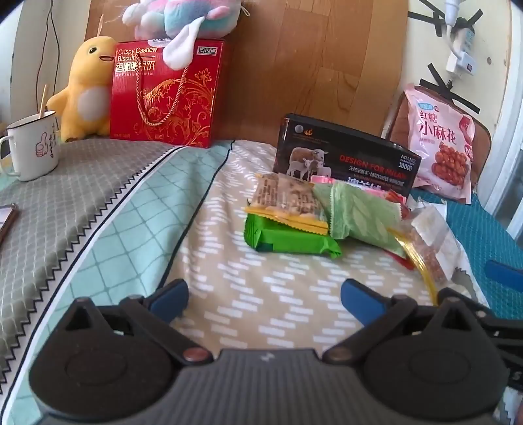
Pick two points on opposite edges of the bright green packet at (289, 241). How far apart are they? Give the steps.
Actual span ≈ 8.0 cm
Endpoints: (244, 229), (339, 256)
Apparent span = √((339 - 244)² + (256 - 229)²) = 99 px
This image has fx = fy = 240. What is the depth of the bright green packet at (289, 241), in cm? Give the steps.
Depth = focal length × actual span / apparent span = 240 × 8.0 / 99 = 19.4 cm
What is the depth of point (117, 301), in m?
0.128
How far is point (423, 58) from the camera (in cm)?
37.7
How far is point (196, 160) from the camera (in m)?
0.328
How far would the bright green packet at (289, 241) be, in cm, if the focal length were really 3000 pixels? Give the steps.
Depth = focal length × actual span / apparent span = 3000 × 8.0 / 99 = 242.4 cm
